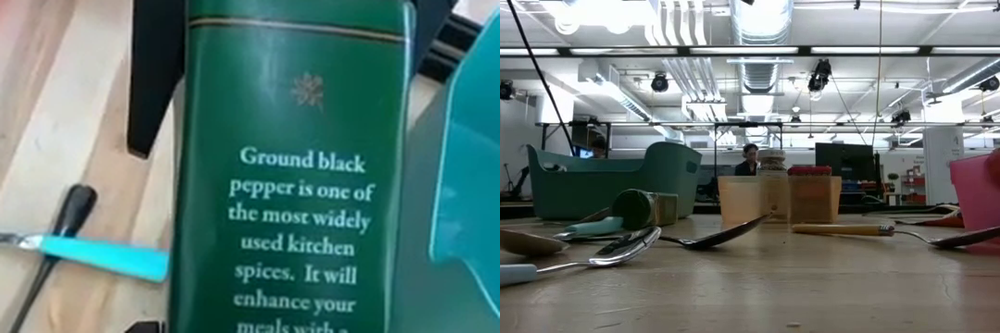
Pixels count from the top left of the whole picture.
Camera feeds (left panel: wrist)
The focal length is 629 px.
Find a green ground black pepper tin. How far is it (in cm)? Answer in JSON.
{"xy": [293, 253], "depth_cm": 7.5}
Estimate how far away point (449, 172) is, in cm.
52.1
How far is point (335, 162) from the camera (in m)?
0.076
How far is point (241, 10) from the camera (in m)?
0.075
